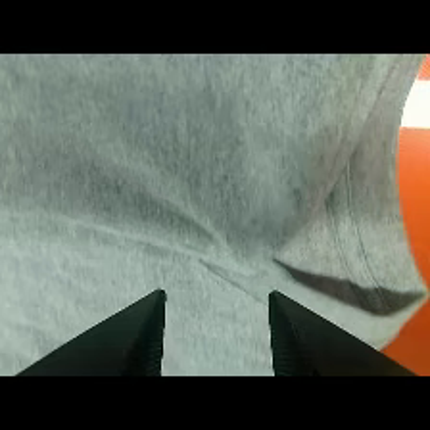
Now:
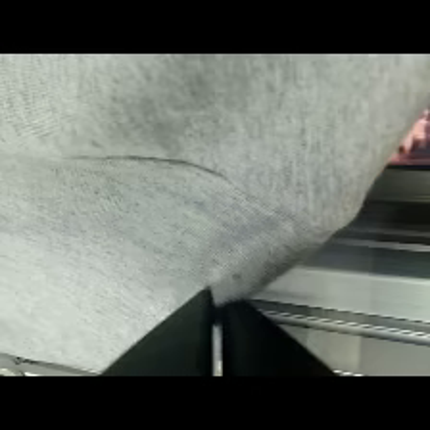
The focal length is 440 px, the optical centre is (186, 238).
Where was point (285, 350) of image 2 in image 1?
on the gripper
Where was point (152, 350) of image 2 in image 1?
on the gripper
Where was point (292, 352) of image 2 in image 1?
on the gripper
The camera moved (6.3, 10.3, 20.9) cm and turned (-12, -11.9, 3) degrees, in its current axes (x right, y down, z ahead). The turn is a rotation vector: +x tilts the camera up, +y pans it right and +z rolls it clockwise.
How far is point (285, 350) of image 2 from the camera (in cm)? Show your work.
In image 1: it moves with the camera, so can't triangulate
Estimated depth ~ 11.4 cm
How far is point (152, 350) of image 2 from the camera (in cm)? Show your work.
In image 1: it moves with the camera, so can't triangulate
Estimated depth ~ 11.1 cm
